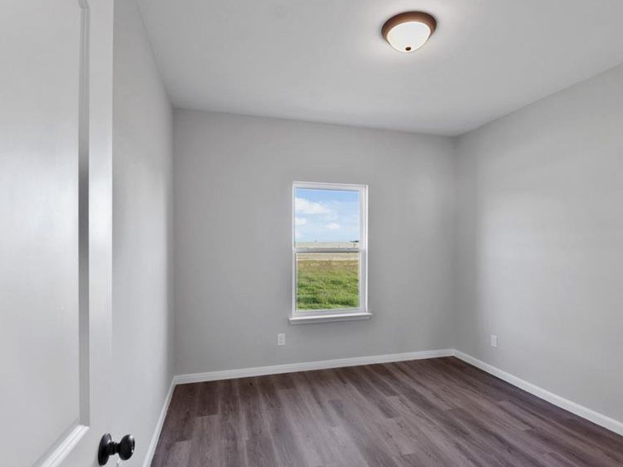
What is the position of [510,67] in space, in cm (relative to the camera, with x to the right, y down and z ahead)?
(142, -118, 244)

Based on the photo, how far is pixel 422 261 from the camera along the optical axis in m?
3.92

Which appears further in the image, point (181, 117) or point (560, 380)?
point (181, 117)

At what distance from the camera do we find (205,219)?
3.33m

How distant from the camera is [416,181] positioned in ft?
12.8

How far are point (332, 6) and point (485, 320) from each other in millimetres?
3195

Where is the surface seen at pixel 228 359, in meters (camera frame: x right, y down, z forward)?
(-0.80, 1.22, 3.35)

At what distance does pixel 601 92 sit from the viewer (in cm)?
249

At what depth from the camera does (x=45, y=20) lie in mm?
550

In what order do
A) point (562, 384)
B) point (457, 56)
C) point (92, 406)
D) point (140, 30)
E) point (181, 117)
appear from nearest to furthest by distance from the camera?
point (92, 406) < point (140, 30) < point (457, 56) < point (562, 384) < point (181, 117)

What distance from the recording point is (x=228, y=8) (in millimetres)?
1895

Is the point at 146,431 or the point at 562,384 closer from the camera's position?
the point at 146,431

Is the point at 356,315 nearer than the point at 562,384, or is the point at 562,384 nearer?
the point at 562,384

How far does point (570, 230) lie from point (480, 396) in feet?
5.12

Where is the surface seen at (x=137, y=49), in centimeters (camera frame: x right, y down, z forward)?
(-91, -96, 185)

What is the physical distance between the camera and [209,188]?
3.34m

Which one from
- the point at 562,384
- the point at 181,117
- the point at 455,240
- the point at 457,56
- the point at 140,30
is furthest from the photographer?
the point at 455,240

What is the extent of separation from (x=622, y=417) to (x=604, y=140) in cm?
196

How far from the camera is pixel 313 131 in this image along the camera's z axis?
142 inches

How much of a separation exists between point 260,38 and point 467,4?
1.18 m

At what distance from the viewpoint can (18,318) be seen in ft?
1.54

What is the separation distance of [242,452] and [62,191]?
2171 millimetres

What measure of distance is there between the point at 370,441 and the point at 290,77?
8.72ft
